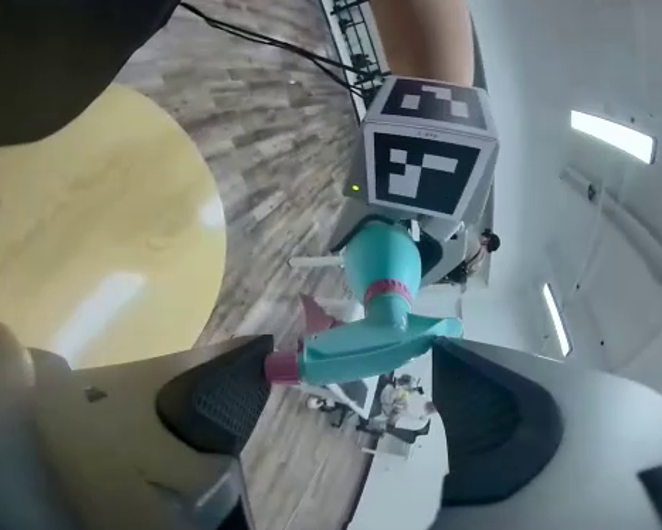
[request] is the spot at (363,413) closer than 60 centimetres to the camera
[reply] no
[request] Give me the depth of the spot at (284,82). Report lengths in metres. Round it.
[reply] approximately 1.72 metres
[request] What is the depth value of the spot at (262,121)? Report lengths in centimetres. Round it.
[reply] approximately 156 centimetres
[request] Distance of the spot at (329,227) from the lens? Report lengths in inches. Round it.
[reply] approximately 100 inches
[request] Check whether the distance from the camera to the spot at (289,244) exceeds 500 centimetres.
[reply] no
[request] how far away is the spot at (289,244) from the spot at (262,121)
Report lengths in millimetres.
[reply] approximately 1122 millimetres
